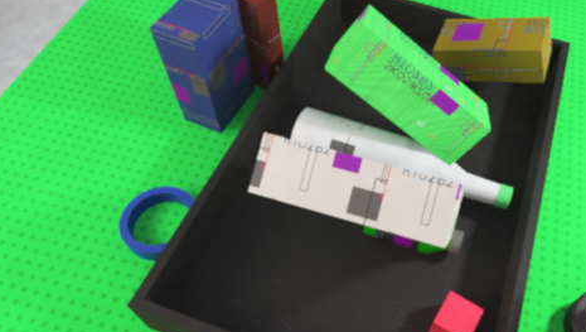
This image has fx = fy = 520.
1. In terms of distance from the camera, does the point at x=519, y=86 exceed the box seen at x=495, y=48? Return a boolean.
true
2. From the camera, how far is the point at x=71, y=101? Reply in plain English.
About 0.863 m from the camera.
3. I want the depth gap: how far behind the block seen at x=455, y=322 is the point at x=427, y=173? Reply in plain English.
Depth difference is 0.086 m.
4. Which has the larger distance to the camera, the point at x=369, y=311 or the point at x=415, y=222? Reply in plain English.
The point at x=369, y=311 is the farther one.
5. what is distance between the box seen at x=495, y=48 and the block seen at x=455, y=322
Reply in plain English.
About 0.376 m.
6. distance camera the point at x=547, y=273
Reply in plain English.
Its depth is about 0.632 m.
7. i need the depth for the point at x=540, y=157
Reply in plain English.
I'd say 0.649 m.
